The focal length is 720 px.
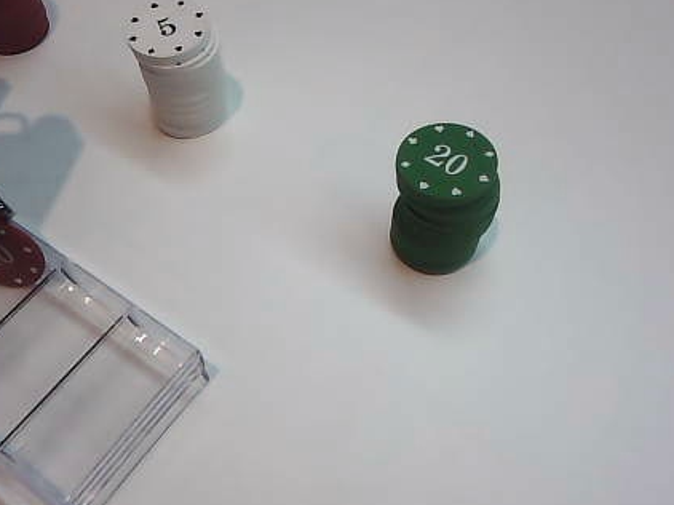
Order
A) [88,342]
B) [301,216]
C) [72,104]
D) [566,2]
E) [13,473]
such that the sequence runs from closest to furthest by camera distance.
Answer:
1. [13,473]
2. [88,342]
3. [301,216]
4. [72,104]
5. [566,2]

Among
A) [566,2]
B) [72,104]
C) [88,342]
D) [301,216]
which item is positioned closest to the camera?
[88,342]

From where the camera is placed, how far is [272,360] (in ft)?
0.98

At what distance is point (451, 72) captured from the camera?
0.39m

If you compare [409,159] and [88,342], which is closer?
[409,159]

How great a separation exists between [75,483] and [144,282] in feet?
0.30

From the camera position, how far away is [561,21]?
15.82 inches

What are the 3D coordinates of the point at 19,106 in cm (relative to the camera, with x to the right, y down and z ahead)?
(-16.9, -7.8, 38.1)

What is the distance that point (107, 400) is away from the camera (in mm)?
292

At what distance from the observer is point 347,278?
0.32m

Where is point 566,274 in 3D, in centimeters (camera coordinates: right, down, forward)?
(9.8, 0.9, 31.9)

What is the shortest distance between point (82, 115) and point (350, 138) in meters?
0.14

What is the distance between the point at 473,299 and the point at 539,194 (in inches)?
2.56

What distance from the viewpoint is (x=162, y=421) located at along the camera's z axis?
0.29 meters

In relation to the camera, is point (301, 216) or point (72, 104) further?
point (72, 104)

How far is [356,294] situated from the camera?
316mm

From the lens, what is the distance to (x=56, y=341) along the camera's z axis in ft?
1.00

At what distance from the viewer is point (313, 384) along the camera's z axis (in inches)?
11.56

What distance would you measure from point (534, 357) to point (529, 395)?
0.02 meters

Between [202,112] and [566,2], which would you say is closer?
[202,112]

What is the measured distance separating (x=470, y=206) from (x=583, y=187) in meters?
0.09

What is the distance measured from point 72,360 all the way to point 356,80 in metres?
0.20

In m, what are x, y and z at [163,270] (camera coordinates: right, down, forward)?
(-0.078, 0.008, 0.324)
